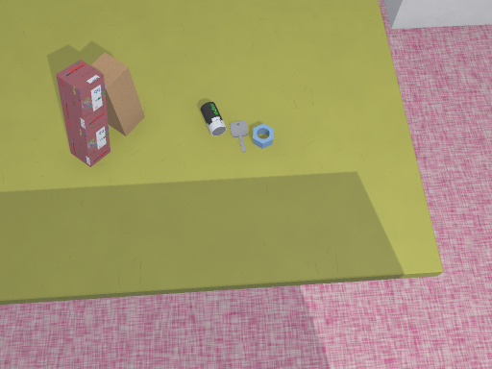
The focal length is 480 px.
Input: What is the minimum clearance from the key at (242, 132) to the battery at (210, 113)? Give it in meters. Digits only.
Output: 0.009
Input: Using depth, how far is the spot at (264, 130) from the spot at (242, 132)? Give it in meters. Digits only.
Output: 0.036
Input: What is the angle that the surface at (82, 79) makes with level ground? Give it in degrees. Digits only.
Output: 15
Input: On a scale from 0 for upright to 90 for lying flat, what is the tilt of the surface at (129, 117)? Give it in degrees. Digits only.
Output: 0
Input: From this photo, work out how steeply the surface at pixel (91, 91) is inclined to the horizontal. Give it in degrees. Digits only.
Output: 90
